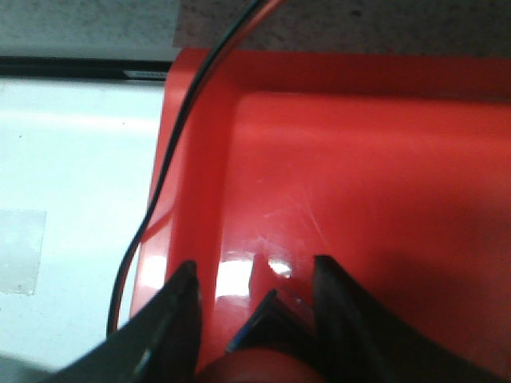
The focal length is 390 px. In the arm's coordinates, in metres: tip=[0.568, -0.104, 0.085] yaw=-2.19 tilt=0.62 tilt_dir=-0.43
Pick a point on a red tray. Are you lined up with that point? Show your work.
Red tray: at (370, 161)
Spot straight below the gripper: (263, 290)
Gap right in the image ≈ 0.043 m
Gap up in the image ≈ 0.054 m
Image right, in the arm's axes = (cos(yaw), sin(yaw)) = (cos(-2.19), sin(-2.19)) = (-0.580, -0.814)
Image up, in the arm's axes = (-sin(yaw), cos(yaw)) = (0.814, -0.580)
Move = gap right · image right + gap up · image up = 0.043 · (-0.580, -0.814) + 0.054 · (0.814, -0.580) = (0.019, -0.066) m
Target = tip + move = (0.568, -0.104) + (0.019, -0.066) = (0.587, -0.170) m
Length of the move = √(0.019² + (-0.066)²) = 0.069 m
Lined up (within 0.02 m)? 0.069 ≥ 0.02, so no
